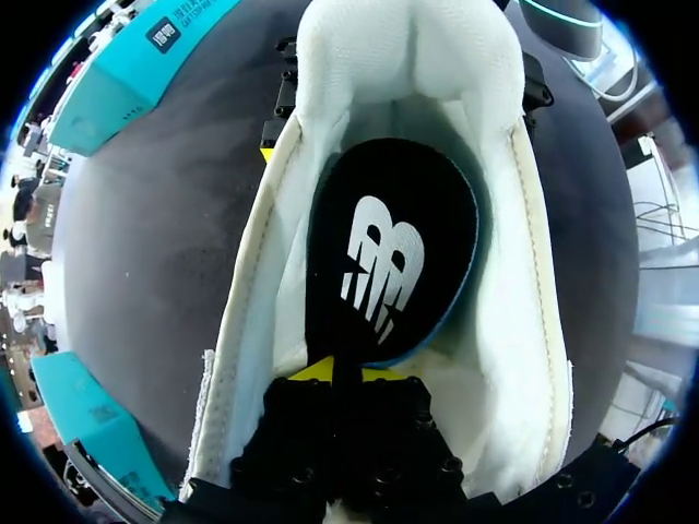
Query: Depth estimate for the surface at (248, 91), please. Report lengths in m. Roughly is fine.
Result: 0.15 meters
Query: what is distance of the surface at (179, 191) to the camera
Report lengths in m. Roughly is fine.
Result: 0.15 meters
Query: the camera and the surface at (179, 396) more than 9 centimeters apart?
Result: yes
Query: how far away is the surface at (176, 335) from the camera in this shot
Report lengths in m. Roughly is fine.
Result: 0.15 meters
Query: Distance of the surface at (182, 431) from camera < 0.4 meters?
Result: yes
